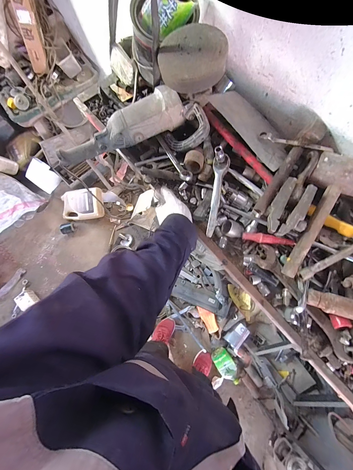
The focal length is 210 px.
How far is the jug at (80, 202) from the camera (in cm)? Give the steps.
Edges: (61, 199), (102, 199)
Physical size parallel to the image plane ~ 29.8 cm
Apparent size = 102 - 61 = 41 px
Distance = focal length * physical size / apparent size = 210 * 29.8 / 41 = 152.6 cm
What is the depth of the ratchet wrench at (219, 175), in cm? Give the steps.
Edges: (220, 145), (211, 237)
Physical size parallel to the image plane ~ 22.1 cm
Apparent size = sqrt((220 - 211)**2 + (237 - 145)**2) = 92 px
Distance = focal length * physical size / apparent size = 210 * 22.1 / 92 = 50.4 cm
